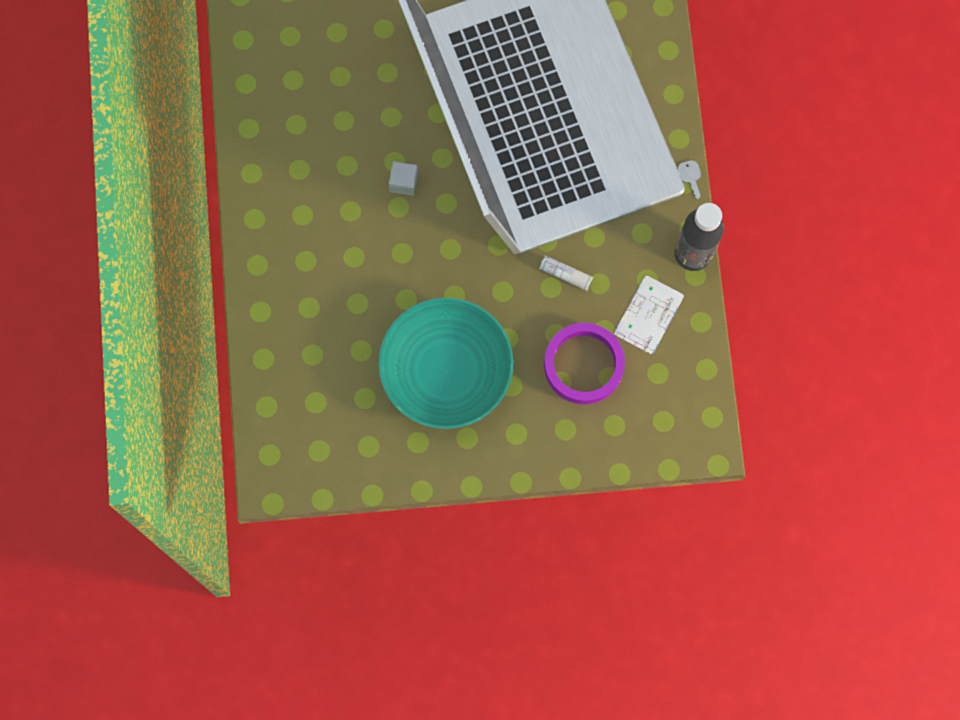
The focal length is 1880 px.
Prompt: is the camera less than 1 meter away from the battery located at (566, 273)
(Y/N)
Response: N

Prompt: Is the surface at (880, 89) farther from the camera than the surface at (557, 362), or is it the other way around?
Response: surface at (880, 89)

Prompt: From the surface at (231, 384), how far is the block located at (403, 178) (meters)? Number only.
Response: 0.33

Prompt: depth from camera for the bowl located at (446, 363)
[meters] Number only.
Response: 2.29

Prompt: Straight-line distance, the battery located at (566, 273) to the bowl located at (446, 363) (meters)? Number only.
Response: 0.18

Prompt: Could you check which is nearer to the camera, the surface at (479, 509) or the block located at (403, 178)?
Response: block located at (403, 178)

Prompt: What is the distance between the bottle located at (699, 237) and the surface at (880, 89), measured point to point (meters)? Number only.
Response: 1.02

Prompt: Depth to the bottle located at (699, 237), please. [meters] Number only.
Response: 2.21

